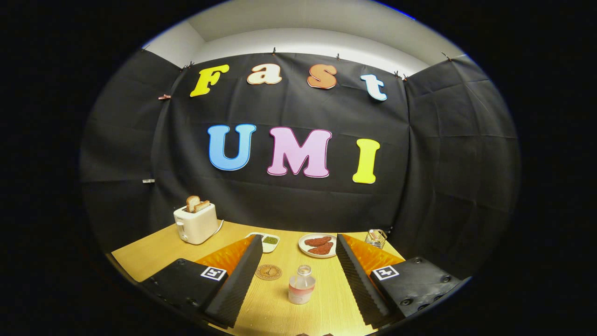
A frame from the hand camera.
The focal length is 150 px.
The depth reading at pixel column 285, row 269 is 16.7 inches.
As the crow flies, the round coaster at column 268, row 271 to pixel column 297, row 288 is 8.1 inches.
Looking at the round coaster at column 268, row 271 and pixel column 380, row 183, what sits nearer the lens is the round coaster at column 268, row 271.
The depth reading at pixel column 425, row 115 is 28.9 inches.
